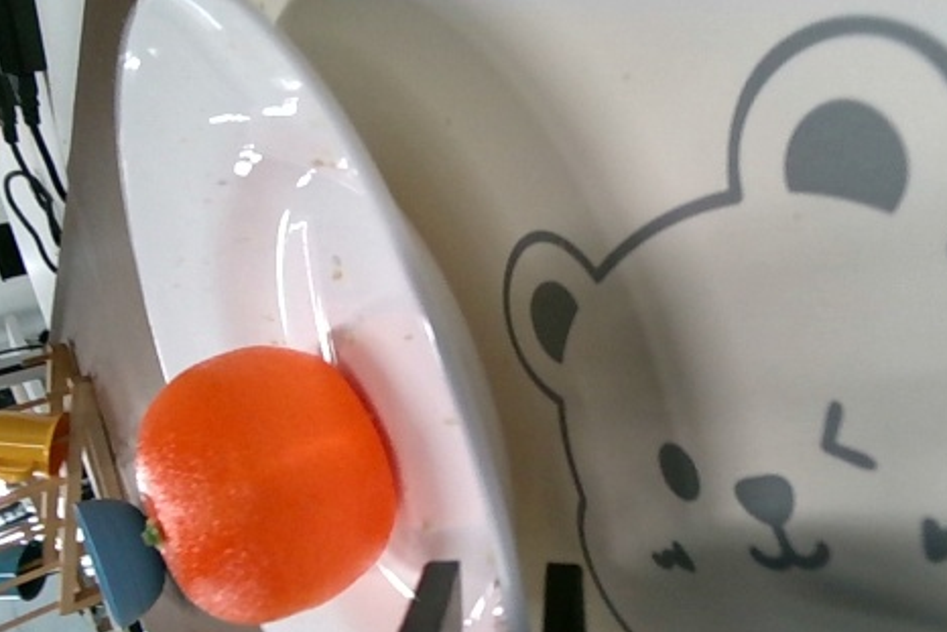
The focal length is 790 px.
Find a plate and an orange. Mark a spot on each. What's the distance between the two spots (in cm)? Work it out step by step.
Plate: at (273, 236), depth ≈ 23.6 cm
Orange: at (263, 464), depth ≈ 19.3 cm
Gap in the image plane ≈ 6.2 cm
Depth gap = 23.6 − 19.3 = 4.3 cm
Distance = √(gap in the image plane² + depth gap²) = √(6.2² + 4.3²) = 7.5 cm
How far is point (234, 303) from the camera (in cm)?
26.0
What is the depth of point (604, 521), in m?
0.159
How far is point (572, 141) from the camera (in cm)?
13.7
